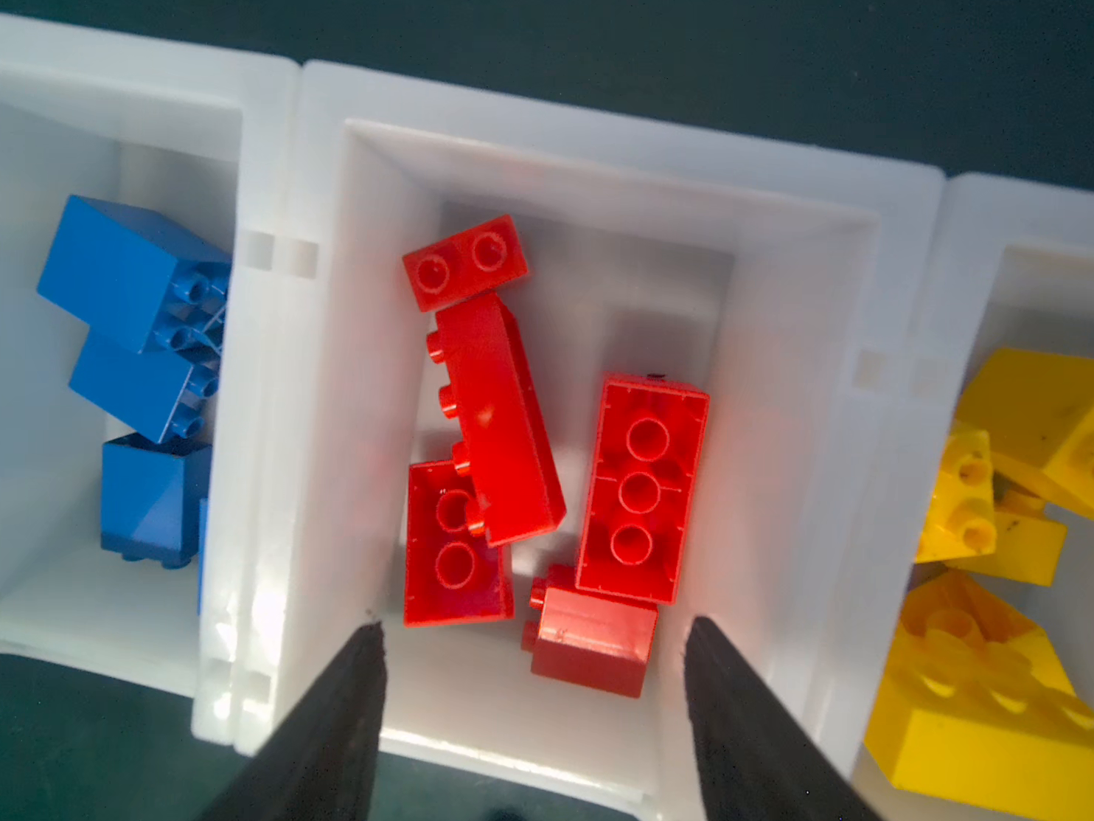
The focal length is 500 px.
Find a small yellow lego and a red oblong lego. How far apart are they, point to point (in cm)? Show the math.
Small yellow lego: at (960, 531), depth: about 12.9 cm
Red oblong lego: at (650, 411), depth: about 15.6 cm
Difference across the image: about 7.8 cm
Depth difference = 15.6 - 12.9 = 2.7 cm
Total distance = sqrt(difference across the image^2 + depth difference^2) = sqrt(7.8^2 + 2.7^2) = 8.3 cm
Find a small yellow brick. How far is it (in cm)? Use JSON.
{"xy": [1024, 558], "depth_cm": 15.4}
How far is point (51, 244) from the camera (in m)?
0.157
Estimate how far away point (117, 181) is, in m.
0.177
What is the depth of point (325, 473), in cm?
11.5
